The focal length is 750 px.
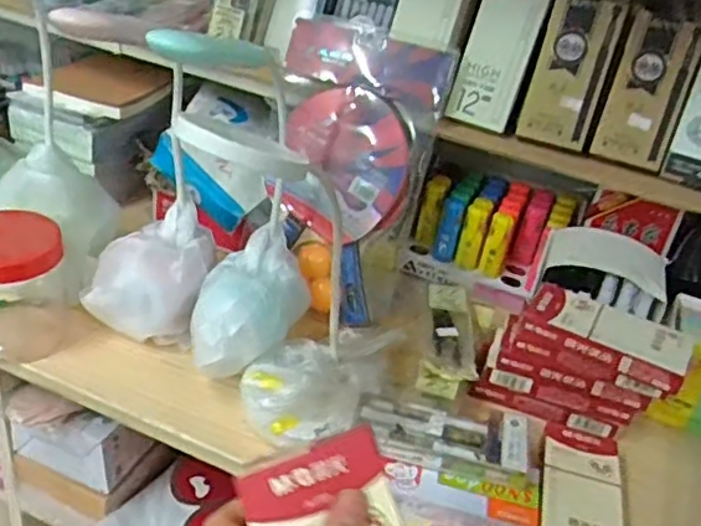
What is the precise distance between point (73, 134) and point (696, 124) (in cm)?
70.9

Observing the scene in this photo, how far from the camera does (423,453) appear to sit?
0.649 metres

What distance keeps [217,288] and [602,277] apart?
38.0 cm

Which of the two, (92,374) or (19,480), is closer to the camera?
(92,374)

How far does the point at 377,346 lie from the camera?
799 mm

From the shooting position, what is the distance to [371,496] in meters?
0.350

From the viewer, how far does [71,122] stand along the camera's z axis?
0.912 m

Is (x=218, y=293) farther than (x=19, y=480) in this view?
No

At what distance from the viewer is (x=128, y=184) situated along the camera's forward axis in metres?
1.009

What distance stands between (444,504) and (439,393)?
0.111 metres

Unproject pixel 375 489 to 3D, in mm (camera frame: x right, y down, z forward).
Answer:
(12, 106, 351)

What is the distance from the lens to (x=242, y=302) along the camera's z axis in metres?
0.711

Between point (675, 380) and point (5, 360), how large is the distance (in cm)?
63.1

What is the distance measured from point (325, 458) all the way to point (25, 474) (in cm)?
67.0

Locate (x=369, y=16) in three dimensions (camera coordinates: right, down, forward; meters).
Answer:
(0.022, -0.290, 0.882)

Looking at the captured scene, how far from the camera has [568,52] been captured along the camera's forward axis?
0.788 metres

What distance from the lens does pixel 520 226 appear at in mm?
943

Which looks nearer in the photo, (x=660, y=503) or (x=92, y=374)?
(x=660, y=503)

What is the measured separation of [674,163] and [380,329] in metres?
0.349

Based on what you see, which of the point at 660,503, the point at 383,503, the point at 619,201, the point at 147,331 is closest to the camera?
the point at 383,503

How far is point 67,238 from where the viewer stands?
0.781 meters

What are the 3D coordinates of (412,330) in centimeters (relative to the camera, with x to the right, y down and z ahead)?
(6.7, 7.3, 80.7)

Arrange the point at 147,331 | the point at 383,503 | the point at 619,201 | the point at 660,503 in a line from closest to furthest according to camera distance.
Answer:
the point at 383,503 → the point at 660,503 → the point at 147,331 → the point at 619,201
